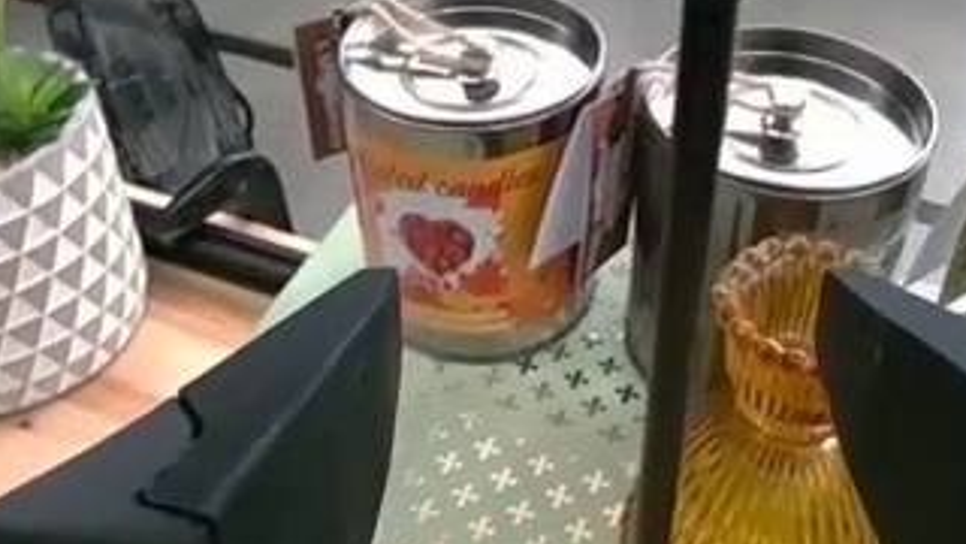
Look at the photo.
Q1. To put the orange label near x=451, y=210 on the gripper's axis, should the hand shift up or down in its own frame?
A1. down

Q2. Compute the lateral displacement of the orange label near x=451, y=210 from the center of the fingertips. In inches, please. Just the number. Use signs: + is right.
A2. -1.4

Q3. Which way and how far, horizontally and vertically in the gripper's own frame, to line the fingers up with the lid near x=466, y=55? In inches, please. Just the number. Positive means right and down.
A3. (-1.2, 0.8)

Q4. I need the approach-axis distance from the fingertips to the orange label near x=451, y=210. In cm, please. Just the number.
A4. 14.8

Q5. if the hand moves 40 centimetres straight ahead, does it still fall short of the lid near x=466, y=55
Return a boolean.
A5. False

